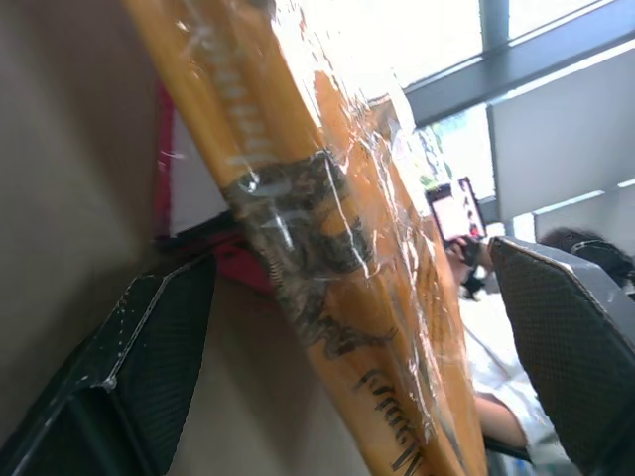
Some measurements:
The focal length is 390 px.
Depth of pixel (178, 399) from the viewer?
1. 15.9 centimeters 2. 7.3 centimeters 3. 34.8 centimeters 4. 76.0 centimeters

2

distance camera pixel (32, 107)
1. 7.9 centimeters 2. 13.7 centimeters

1

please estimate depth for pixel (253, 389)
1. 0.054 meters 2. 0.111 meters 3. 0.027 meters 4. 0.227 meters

2

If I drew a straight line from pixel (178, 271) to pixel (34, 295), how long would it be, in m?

0.025 meters

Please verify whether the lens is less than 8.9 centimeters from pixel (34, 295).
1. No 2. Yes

2

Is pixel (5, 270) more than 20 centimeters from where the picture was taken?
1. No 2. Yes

1

